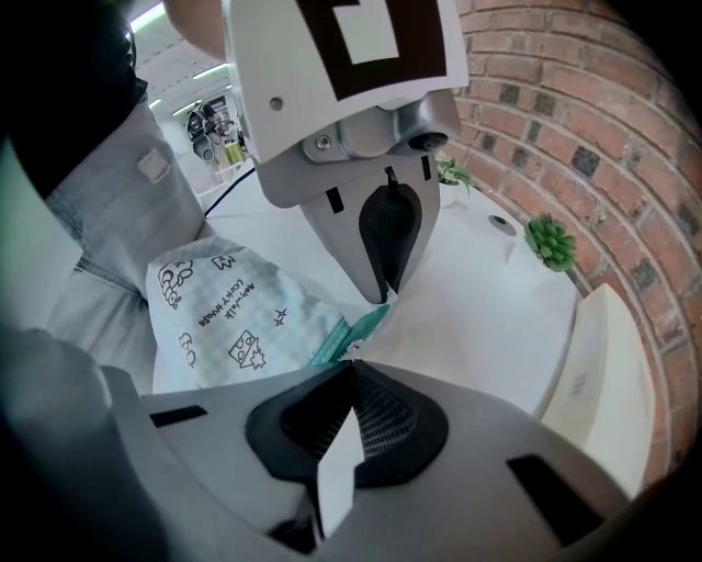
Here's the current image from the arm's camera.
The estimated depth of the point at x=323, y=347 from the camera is 10.6 cm.
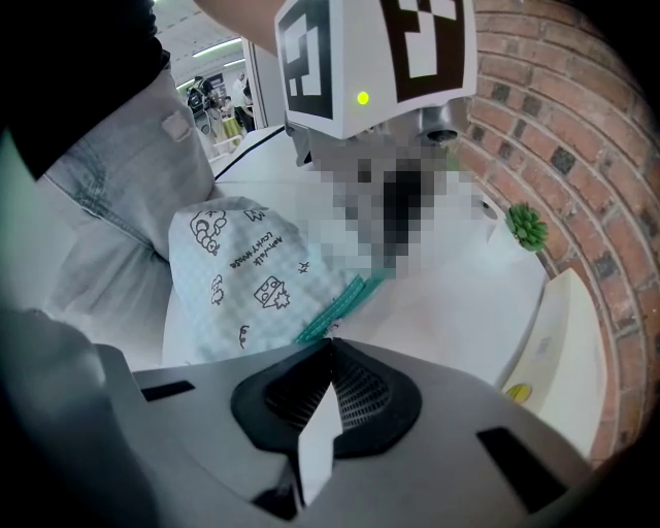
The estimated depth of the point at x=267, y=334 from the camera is 10.3 cm.
